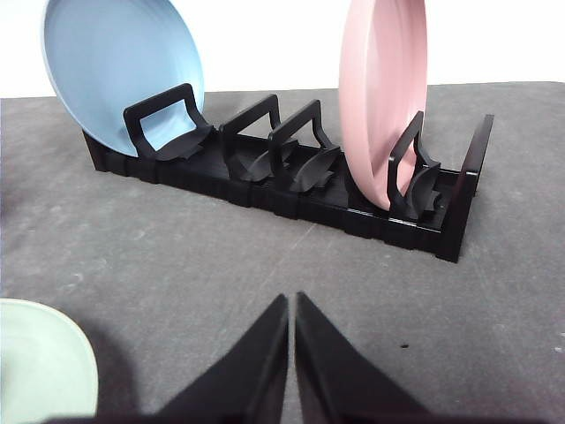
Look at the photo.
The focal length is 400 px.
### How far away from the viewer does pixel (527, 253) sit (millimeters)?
The camera is 316 millimetres from pixel (527, 253).

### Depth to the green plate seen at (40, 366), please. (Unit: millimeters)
Looks like 240 millimetres.

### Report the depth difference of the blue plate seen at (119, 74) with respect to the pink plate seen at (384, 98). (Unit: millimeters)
Roughly 70 millimetres farther from the camera.

